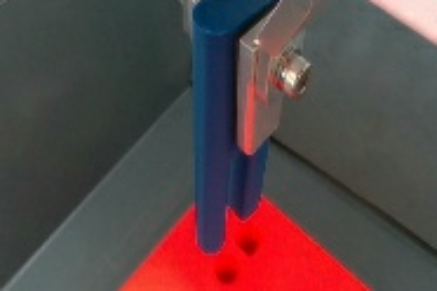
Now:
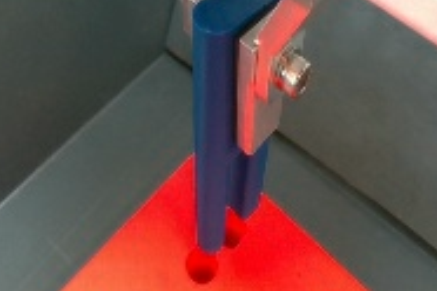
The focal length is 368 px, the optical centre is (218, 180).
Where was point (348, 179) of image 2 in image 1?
[354, 189]
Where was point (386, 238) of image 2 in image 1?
[388, 239]
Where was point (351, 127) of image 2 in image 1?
[354, 143]
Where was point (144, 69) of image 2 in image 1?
[172, 101]
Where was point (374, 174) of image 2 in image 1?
[376, 184]
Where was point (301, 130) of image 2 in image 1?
[311, 147]
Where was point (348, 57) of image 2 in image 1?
[350, 82]
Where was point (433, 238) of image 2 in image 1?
[430, 237]
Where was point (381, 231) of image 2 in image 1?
[384, 233]
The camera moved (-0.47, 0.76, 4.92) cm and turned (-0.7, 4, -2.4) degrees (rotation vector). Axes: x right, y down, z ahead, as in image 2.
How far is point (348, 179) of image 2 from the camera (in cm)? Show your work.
In image 1: (354, 189)
Lens distortion: small
Corrected for the turn = (354, 189) rotated by (0.7, -4, 2.4) degrees = (325, 189)
Shift in x = 325 − 348 = -23 px
Pixels from centre = 325 − 218 = 107 px
Depth = (focal length × move right − pixels from centre × move ahead) ÷ shift = (368 × (-0.47) − 107 × 4.92) ÷ (-23) = (-172.96 − 526.44) ÷ (-23) = -699.4 ÷ (-23) = 30.4 cm
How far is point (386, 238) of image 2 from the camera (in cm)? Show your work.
In image 1: (388, 239)
Lens distortion: small, but non-square pixels can throw off triangulation
Depth by eye ≈ 28.8 cm
